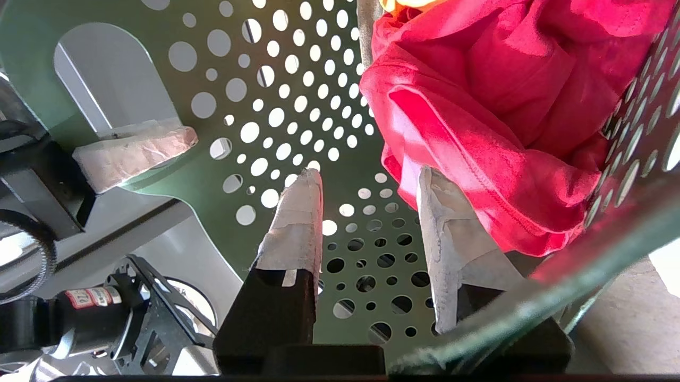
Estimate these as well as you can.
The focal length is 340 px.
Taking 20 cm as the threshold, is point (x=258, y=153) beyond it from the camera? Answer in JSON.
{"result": true}
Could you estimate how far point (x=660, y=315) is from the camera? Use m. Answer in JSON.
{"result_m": 0.400}
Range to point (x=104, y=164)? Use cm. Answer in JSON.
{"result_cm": 23.6}
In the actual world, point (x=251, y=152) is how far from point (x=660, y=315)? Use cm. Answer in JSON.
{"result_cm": 50.5}
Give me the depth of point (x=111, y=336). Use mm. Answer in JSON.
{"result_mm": 459}
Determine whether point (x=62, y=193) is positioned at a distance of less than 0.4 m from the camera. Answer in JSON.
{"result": true}
